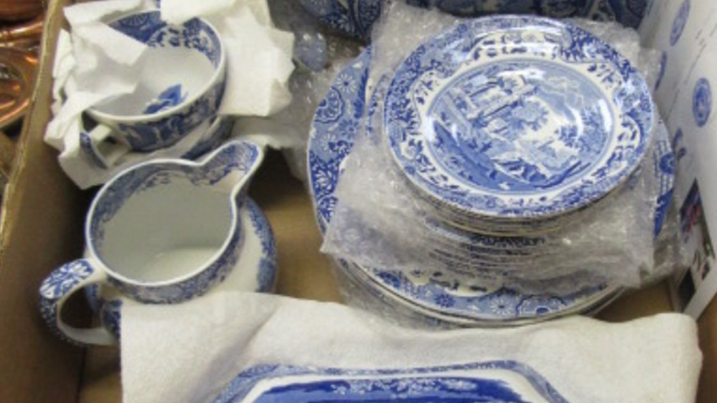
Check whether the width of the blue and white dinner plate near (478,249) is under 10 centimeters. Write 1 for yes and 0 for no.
0
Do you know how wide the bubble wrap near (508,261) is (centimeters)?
My estimate is 22.1 centimeters.
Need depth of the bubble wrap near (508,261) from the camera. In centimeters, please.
87.8 centimeters or so.
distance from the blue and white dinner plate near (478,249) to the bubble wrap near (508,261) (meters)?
I get 0.022 meters.
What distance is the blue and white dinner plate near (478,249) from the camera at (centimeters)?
It's 87.2 centimeters away.
